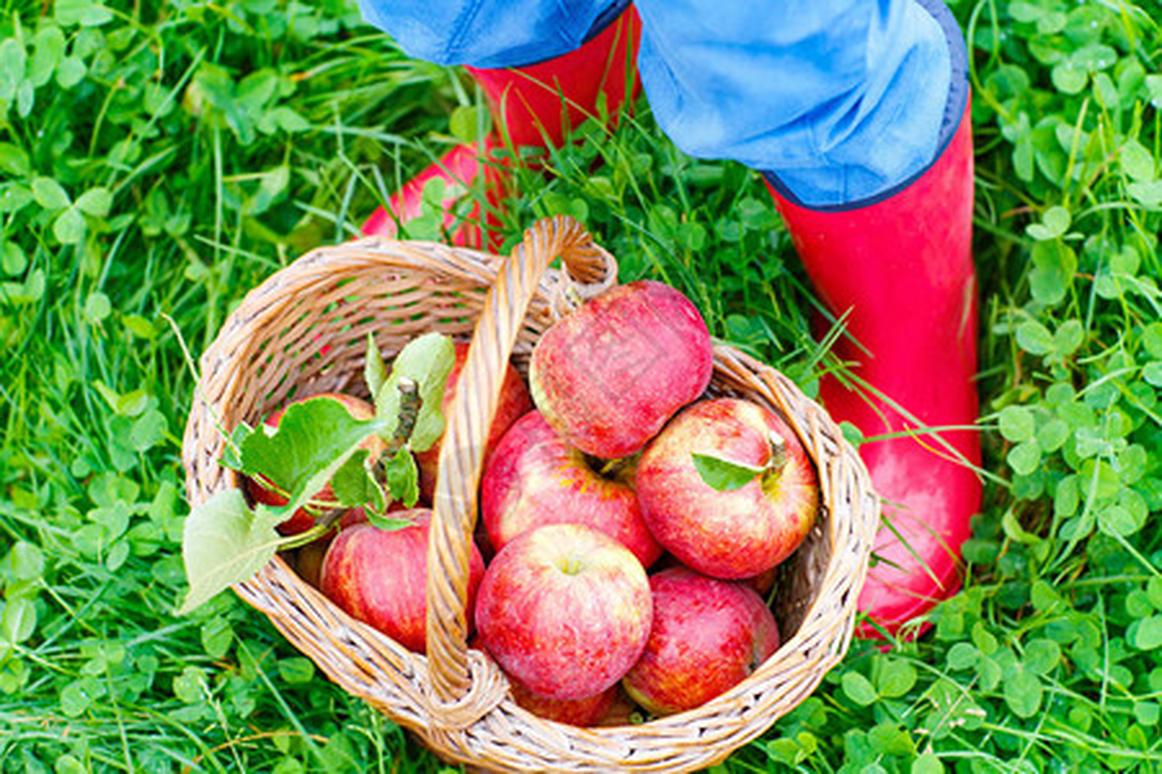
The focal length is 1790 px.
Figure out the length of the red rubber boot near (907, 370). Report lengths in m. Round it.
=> 0.25 meters
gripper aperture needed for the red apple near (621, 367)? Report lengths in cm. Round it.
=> 8 centimeters
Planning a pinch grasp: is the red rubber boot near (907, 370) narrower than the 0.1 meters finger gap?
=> yes
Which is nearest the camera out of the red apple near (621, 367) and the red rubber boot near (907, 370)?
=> the red apple
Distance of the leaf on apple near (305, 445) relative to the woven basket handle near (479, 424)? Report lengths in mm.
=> 81 millimeters
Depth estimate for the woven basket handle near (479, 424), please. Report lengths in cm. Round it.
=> 69 centimeters
